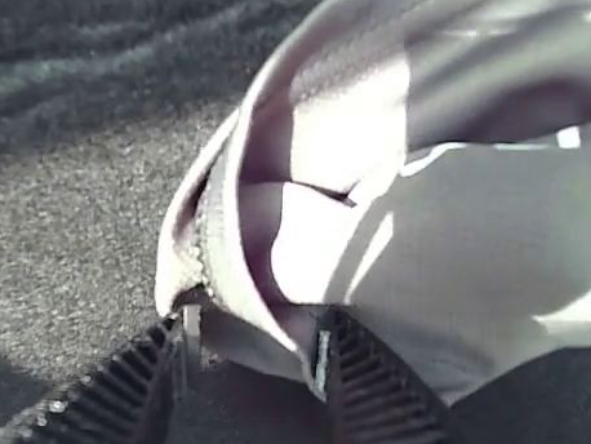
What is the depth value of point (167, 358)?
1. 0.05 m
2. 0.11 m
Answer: 2.
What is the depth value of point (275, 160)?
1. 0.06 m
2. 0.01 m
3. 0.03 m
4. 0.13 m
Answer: 4.
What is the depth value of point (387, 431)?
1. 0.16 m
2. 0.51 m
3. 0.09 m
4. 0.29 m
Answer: 3.
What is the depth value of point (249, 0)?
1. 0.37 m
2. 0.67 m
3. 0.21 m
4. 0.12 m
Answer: 4.
